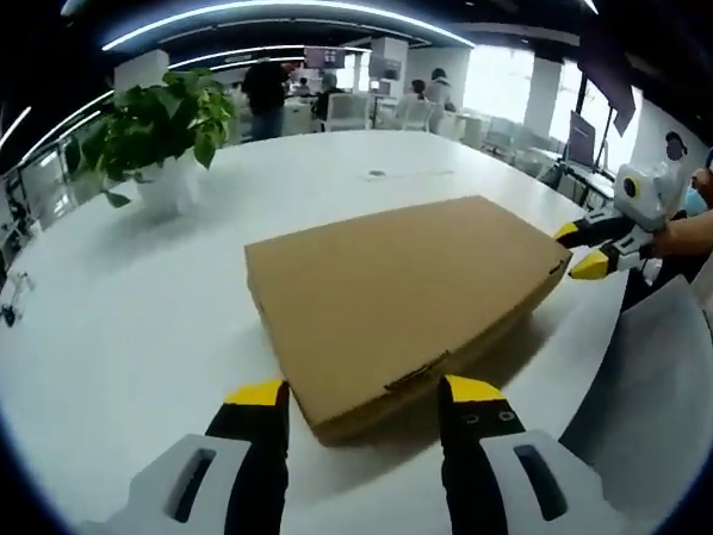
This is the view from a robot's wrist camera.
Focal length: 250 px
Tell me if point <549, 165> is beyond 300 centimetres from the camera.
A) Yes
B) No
B
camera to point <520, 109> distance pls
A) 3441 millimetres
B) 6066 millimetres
A
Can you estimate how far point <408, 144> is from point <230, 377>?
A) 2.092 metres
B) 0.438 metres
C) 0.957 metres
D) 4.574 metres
C
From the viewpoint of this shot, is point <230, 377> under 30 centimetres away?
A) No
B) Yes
B
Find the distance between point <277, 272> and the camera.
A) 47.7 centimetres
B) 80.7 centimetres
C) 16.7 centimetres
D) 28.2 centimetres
C
